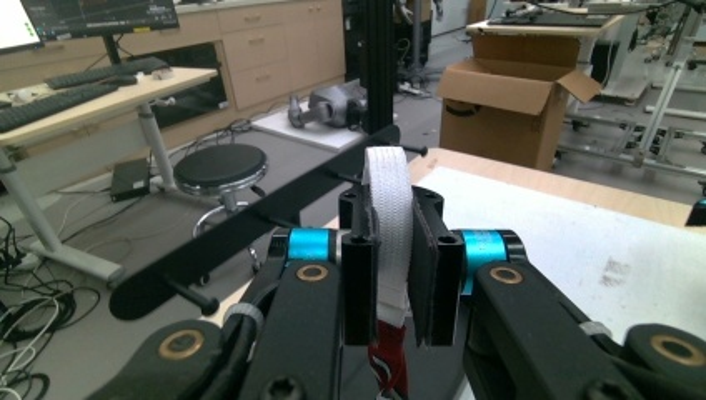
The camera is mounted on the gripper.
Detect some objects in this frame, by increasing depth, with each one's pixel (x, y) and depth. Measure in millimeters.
1. black keyboard: [14, 117]; 1022 mm
2. black round stool: [220, 172]; 1194 mm
3. white desk: [37, 175]; 1369 mm
4. black keyboard: [149, 64]; 1541 mm
5. cardboard box: [507, 104]; 1605 mm
6. black keyboard: [558, 19]; 1812 mm
7. white desk: [482, 27]; 1846 mm
8. wooden drawer cabinet: [193, 29]; 2365 mm
9. wooden drawer cabinet: [248, 49]; 2733 mm
10. wooden drawer cabinet: [262, 84]; 2922 mm
11. wooden drawer cabinet: [313, 29]; 3176 mm

